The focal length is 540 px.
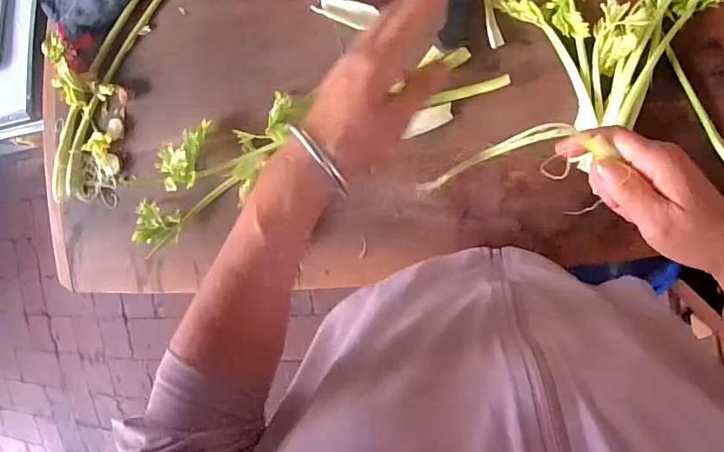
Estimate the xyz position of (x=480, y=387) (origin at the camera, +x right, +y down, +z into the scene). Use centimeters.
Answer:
(6.0, 8.8, 27.7)

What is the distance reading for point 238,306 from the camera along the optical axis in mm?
298

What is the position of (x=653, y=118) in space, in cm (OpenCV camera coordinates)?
(32.3, -12.0, 52.7)

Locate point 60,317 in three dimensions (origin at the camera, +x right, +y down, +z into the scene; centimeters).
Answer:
(-106.3, 32.2, 161.5)

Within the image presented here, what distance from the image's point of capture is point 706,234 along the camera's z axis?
244 mm

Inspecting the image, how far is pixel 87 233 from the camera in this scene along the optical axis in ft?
2.269

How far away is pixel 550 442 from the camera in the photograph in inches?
9.06

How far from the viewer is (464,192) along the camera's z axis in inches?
22.74

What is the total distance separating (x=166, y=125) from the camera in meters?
0.648

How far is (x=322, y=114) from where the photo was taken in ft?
1.030

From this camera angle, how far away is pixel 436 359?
32.3 centimetres

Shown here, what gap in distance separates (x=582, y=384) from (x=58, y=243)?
72.7cm

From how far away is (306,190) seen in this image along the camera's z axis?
0.303 meters

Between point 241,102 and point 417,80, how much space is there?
37.6 cm
